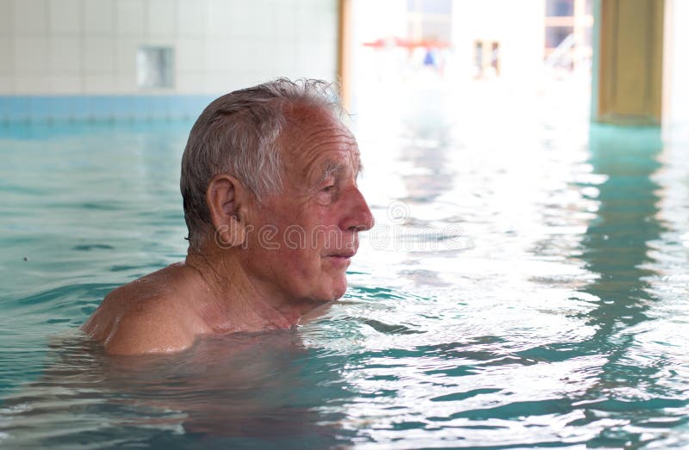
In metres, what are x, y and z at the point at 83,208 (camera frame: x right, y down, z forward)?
(-1.68, -0.11, 6.17)

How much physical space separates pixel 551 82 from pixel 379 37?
709 cm

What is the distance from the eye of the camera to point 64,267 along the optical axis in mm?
4371

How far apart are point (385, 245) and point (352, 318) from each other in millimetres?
1789

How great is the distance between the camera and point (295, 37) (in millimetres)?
16234

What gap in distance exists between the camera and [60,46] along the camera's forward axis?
13586 millimetres

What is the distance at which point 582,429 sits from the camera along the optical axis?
7.13 ft

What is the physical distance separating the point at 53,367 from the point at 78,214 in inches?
137

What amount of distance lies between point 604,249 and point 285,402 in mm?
2937

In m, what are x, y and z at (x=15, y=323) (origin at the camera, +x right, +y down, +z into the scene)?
(-1.15, 0.34, 3.33)

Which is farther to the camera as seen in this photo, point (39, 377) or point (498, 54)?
point (498, 54)

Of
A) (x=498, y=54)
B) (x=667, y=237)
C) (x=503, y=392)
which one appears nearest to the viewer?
(x=503, y=392)

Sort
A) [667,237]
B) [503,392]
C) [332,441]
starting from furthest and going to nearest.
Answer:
[667,237] → [503,392] → [332,441]

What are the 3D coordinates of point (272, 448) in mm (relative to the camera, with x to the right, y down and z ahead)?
(-150, 468, 2000)

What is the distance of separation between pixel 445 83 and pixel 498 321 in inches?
1102

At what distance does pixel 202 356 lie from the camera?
249 cm

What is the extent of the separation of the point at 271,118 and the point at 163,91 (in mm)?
12704

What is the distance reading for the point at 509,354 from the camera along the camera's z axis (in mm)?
2832

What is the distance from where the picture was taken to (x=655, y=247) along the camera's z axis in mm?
4898

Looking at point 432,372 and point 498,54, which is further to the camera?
point 498,54

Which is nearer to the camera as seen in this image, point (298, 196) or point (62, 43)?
point (298, 196)

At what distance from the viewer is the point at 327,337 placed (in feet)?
9.77

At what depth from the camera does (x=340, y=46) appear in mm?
16828
